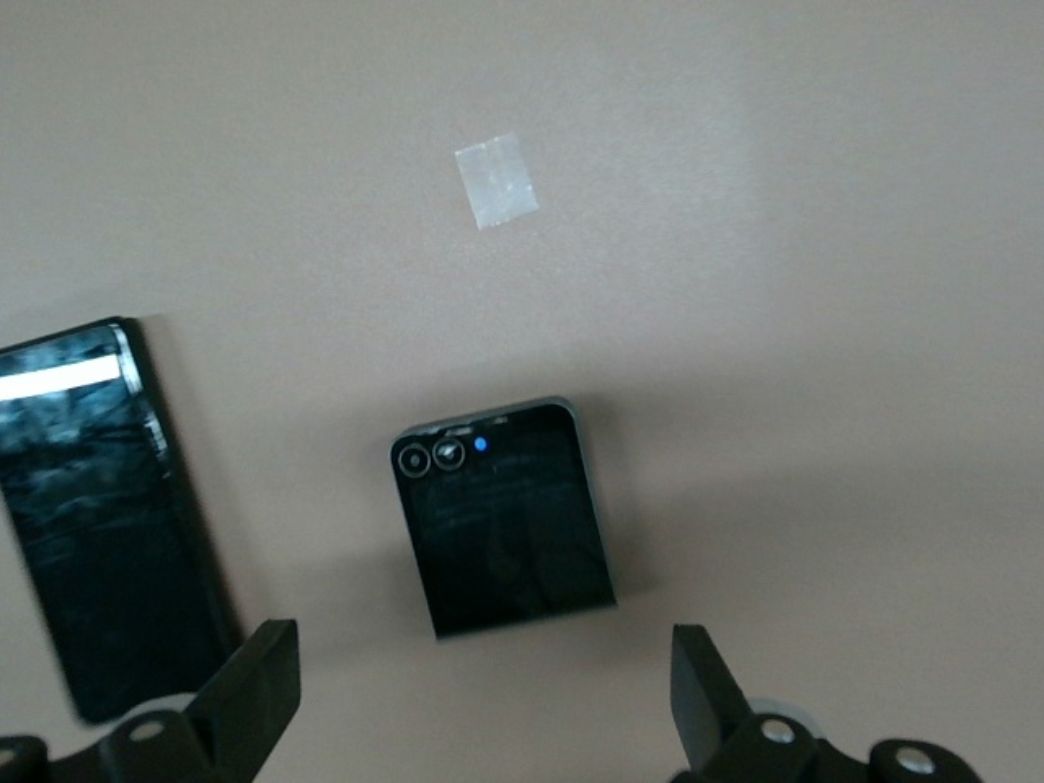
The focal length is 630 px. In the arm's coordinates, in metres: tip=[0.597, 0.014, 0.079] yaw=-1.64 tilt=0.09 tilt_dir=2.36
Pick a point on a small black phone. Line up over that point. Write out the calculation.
Small black phone: at (506, 522)
Where the gripper would land: (510, 536)
Error right in the picture ≈ -0.001 m
Error up in the picture ≈ 0.005 m
Picture right, in the arm's axes = (cos(yaw), sin(yaw)) = (cos(-1.64), sin(-1.64)) = (-0.069, -0.998)
Picture up, in the arm's axes = (-sin(yaw), cos(yaw)) = (0.998, -0.069)
Move = error right × picture right + error up × picture up = -0.001 × (-0.069, -0.998) + 0.005 × (0.998, -0.069) = (0.005, 0.001) m
New position = tip + move = (0.597, 0.014) + (0.005, 0.001) = (0.602, 0.015) m
Distance to move = √(0.005² + 0.001²) = 0.005 m
Lined up already (within 0.02 m)? 0.005 < 0.02, so yes
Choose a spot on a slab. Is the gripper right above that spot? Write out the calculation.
Slab: at (108, 522)
Where the gripper would land: (510, 536)
Error right in the picture ≈ -0.160 m
Error up in the picture ≈ 0.003 m
Picture right, in the arm's axes = (cos(yaw), sin(yaw)) = (cos(-1.64), sin(-1.64)) = (-0.069, -0.998)
Picture up, in the arm's axes = (-sin(yaw), cos(yaw)) = (0.998, -0.069)
Move = error right × picture right + error up × picture up = -0.160 × (-0.069, -0.998) + 0.003 × (0.998, -0.069) = (0.014, 0.159) m
New position = tip + move = (0.597, 0.014) + (0.014, 0.159) = (0.611, 0.173) m
Distance to move = √(0.014² + 0.159²) = 0.160 m
Lined up (within 0.02 m)? 0.160 ≥ 0.02, so no
